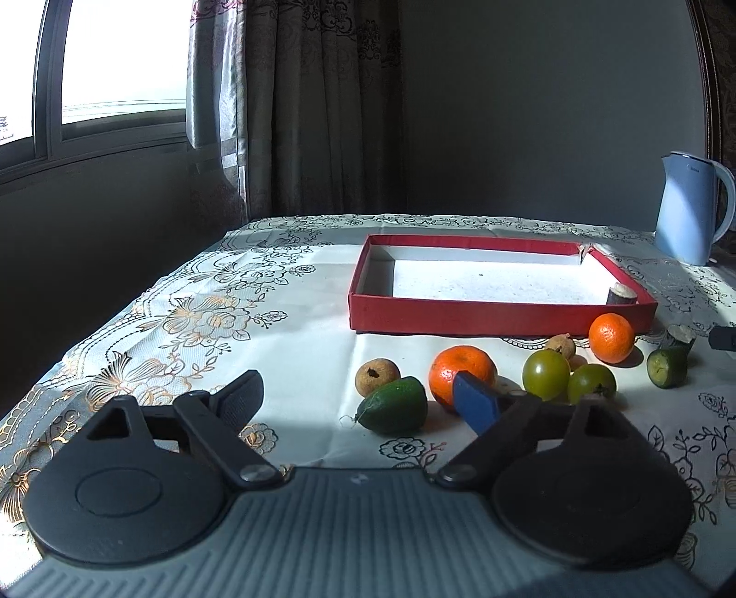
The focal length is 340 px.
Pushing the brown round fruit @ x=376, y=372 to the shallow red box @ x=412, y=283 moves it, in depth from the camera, farther
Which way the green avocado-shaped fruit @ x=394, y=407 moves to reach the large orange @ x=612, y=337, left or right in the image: right.
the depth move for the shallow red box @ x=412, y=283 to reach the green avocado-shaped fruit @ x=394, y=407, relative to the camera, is closer
